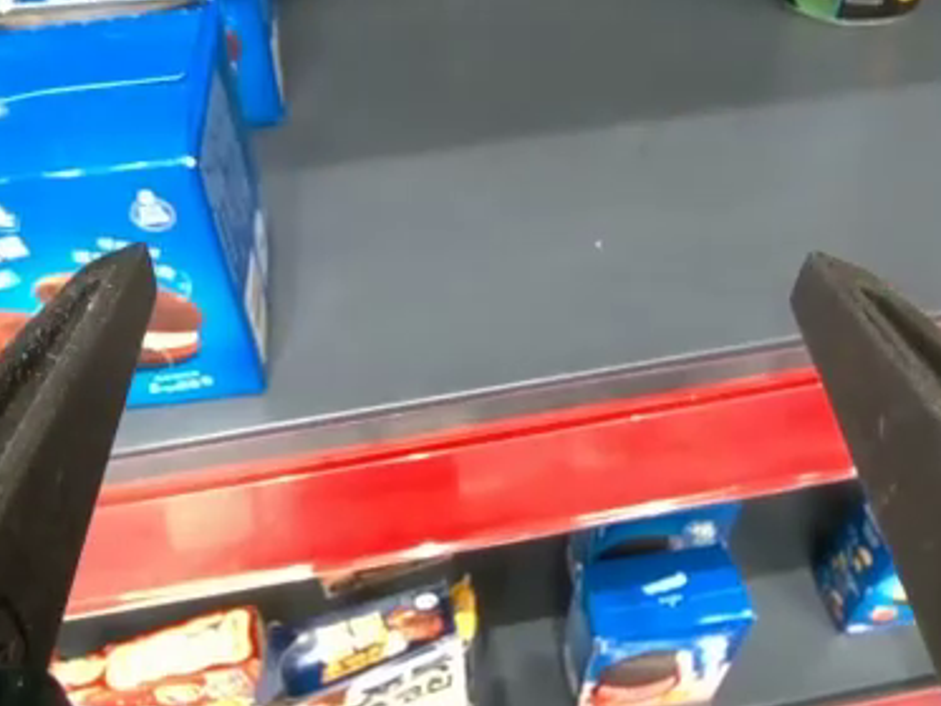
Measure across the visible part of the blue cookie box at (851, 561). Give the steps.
Physical size ≈ 7.0 cm
Edge pixels: (838, 524), (874, 626)
Apparent size = √((874 - 838)² + (626 - 524)²) = 108 px
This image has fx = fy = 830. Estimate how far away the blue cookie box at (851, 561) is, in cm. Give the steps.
Distance = focal length · physical size / apparent size = 830 · 7.0 / 108 = 53.8 cm
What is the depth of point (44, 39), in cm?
22.4
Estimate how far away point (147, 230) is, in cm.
20.3
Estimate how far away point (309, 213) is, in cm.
30.5
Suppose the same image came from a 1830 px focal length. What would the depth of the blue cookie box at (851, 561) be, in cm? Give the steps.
Distance = focal length · physical size / apparent size = 1830 · 7.0 / 108 = 118.6 cm
